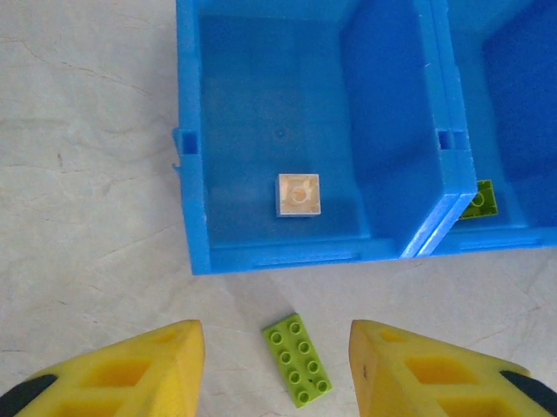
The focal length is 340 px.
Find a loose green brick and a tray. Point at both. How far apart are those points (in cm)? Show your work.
Loose green brick: at (299, 360), depth ≈ 25.9 cm
Tray: at (188, 130), depth ≈ 16.9 cm
Difference in the image plane ≈ 16.7 cm
Depth difference = 25.9 − 16.9 = 9.0 cm
Total distance = √(difference in the image plane² + depth difference²) = √(16.7² + 9.0²) = 19.0 cm
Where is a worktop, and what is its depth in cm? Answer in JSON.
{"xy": [88, 217], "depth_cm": 25.9}
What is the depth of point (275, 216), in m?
0.281
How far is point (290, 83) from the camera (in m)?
0.304
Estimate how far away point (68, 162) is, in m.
0.262
